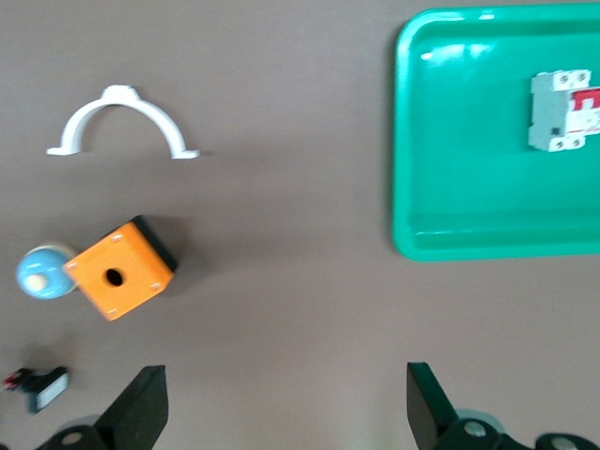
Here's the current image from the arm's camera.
how far away is the green tray at (437, 179) from the circuit breaker at (565, 111)
Give it in centimetres.
14 cm
Estimate how far from the lens the circuit breaker at (565, 111) is. Give it in centimetres.
38 cm
is the spot at pixel (503, 374) nearer to camera compared to the spot at pixel (105, 189)
Answer yes or no.
no
Please report the distance between the lens and the green tray at (437, 179). Give it in centimetres.
46 cm
I need to know which is nearer the camera, the spot at pixel (327, 1) or the spot at pixel (8, 286).
the spot at pixel (327, 1)
What's the camera depth reading for the spot at pixel (305, 131), in centimetres?
45 cm
